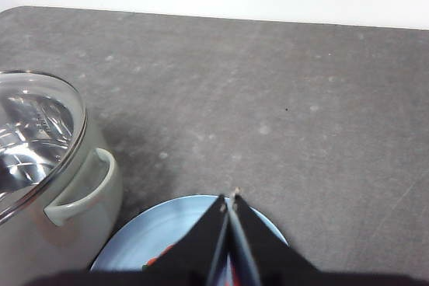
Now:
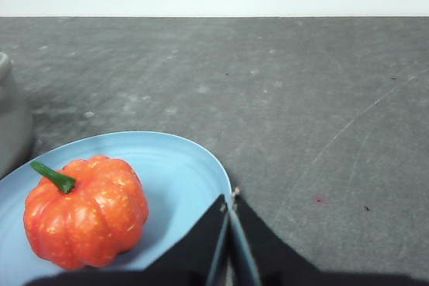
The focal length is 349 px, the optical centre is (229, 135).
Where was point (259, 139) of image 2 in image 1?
[320, 202]
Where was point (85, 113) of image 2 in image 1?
[160, 154]
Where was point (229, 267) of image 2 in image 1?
on the gripper
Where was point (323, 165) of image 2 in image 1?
[381, 243]
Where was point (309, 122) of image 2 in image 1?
[368, 185]
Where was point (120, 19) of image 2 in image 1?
[176, 19]
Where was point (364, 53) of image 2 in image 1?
[427, 89]
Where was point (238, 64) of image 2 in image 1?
[298, 95]
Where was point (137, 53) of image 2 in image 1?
[198, 72]
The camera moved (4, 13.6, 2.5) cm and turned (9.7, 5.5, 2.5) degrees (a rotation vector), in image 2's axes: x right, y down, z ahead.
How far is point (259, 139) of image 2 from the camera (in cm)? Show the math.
In image 1: (320, 202)
Lens distortion: small
With the camera's turn undone = (320, 202) rotated by (-9.7, -5.5, -2.5) degrees = (293, 260)
Shift in y = 260 − 139 = 121 px
Pixels from centre = 260 − 135 = 125 px
Depth = (focal length × move down − pixels from centre × move ahead) / shift = (349 × 13.6 − 125 × 2.5) / 121 = (4746.4 − 312.5) / 121 = 4433.9 / 121 = 36.6 cm
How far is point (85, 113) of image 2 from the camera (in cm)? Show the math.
In image 1: (160, 154)
Lens distortion: small
With the camera's turn undone = (160, 154) rotated by (-9.7, -5.5, -2.5) degrees = (124, 220)
Shift in y = 220 − 113 = 107 px
Pixels from centre = 220 − 135 = 85 px
Depth = (focal length × move down − pixels from centre × move ahead) / shift = (349 × 13.6 − 85 × 2.5) / 107 = (4746.4 − 212.5) / 107 = 4533.9 / 107 = 42.4 cm
